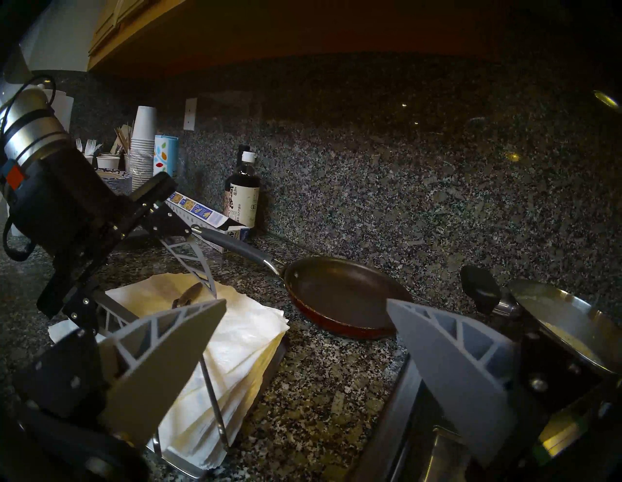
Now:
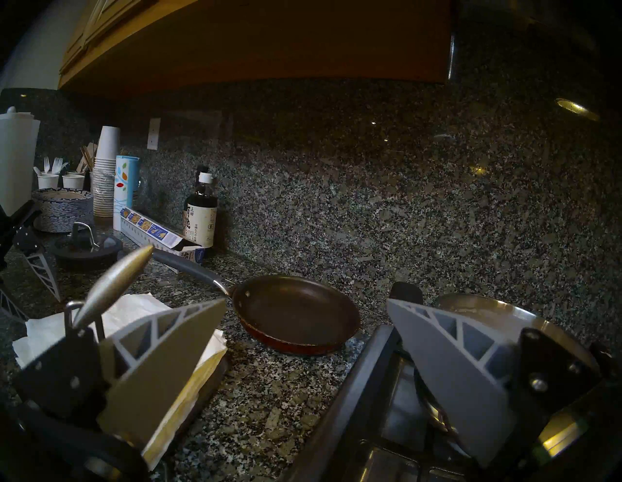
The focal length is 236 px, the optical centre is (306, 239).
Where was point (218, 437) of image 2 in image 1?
[285, 423]
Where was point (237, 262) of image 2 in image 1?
[278, 243]
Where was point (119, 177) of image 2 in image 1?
[158, 157]
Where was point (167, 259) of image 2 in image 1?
[215, 238]
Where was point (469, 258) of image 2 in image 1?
[525, 244]
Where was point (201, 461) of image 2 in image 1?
[269, 450]
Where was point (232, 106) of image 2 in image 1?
[273, 83]
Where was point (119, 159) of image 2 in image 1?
[158, 138]
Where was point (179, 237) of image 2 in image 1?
[224, 217]
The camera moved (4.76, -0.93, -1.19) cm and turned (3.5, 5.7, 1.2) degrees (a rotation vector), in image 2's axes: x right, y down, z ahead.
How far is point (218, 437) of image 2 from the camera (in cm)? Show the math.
Same point in image 1: (285, 423)
Lens distortion: too large to triangulate
Estimated depth ≈ 18.9 cm
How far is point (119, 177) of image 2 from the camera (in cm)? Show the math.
Same point in image 1: (158, 157)
Lens distortion: too large to triangulate
Estimated depth ≈ 59.1 cm
